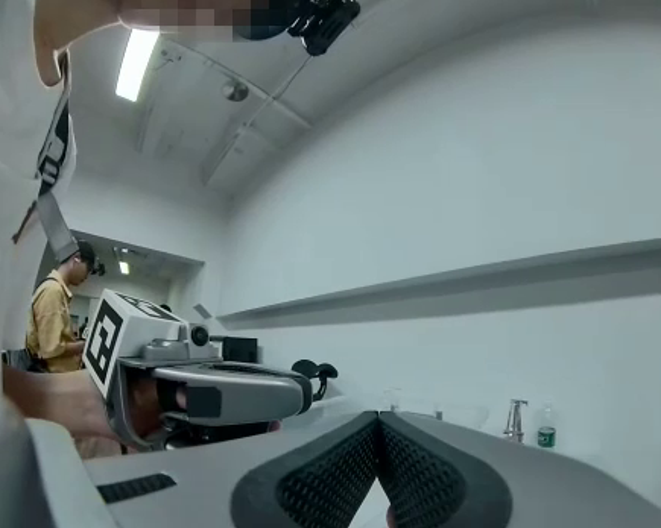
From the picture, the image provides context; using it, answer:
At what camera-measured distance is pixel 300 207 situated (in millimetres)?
1732

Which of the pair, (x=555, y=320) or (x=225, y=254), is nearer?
(x=555, y=320)

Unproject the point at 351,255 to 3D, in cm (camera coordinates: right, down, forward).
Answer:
(10.8, -4.4, 119.5)

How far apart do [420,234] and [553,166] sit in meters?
0.59

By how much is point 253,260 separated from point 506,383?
2.07 meters

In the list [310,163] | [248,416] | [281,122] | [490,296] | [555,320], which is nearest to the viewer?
[248,416]

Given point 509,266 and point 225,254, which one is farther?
point 225,254

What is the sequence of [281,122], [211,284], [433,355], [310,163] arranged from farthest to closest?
[211,284], [281,122], [310,163], [433,355]

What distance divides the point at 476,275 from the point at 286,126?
2124 millimetres

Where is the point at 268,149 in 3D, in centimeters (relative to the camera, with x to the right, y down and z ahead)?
(-67.6, -120.8, 240.1)

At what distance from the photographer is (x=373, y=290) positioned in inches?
44.65

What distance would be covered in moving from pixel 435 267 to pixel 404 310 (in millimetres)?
306

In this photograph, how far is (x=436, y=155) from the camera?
0.98 m

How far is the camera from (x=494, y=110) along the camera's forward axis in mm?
813

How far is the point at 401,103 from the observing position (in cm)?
126.5

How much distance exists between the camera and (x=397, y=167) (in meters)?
1.13

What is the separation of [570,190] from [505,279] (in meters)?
0.41

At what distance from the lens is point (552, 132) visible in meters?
0.60

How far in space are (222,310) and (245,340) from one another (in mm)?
785

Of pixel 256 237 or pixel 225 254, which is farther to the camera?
pixel 225 254

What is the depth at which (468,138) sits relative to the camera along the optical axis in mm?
874

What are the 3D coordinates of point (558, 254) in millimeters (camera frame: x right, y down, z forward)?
(721, -65, 526)

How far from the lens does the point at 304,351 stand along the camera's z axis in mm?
1523
